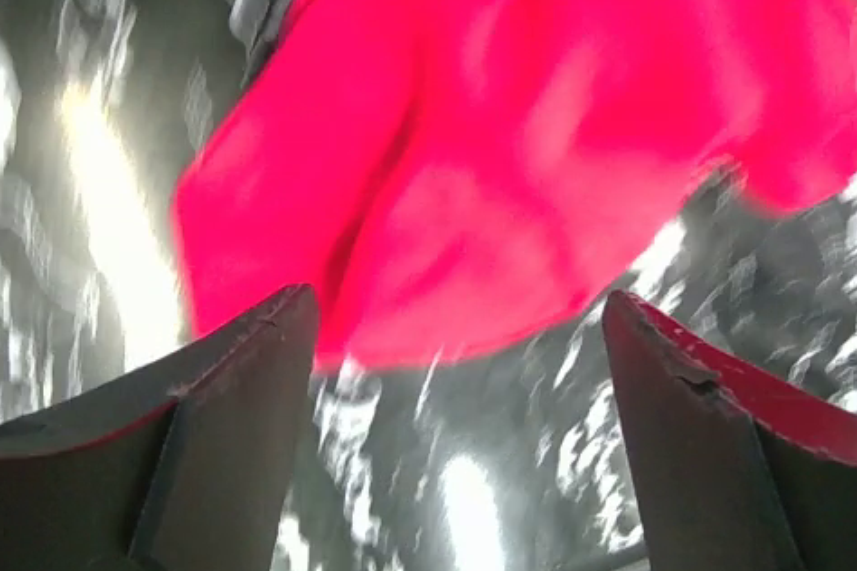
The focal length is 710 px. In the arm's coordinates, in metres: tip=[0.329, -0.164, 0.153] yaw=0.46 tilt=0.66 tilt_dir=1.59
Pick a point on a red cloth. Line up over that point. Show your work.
Red cloth: pixel (476, 112)
Where the gripper would land: (359, 178)
Error right in the picture ≈ 0.039 m
Error up in the picture ≈ 0.025 m
Picture right, in the arm's axes = (cos(yaw), sin(yaw)) = (cos(0.46), sin(0.46)) = (0.896, 0.444)
Picture up, in the arm's axes = (-sin(yaw), cos(yaw)) = (-0.444, 0.896)
Move = error right × picture right + error up × picture up = 0.039 × (0.896, 0.444) + 0.025 × (-0.444, 0.896) = (0.024, 0.040) m
Goal = tip + move = (0.329, -0.164) + (0.024, 0.040) = (0.353, -0.124) m
Length of the move = √(0.024² + 0.040²) = 0.047 m
Lined up already (within 0.02 m)? 0.047 ≥ 0.02, so no
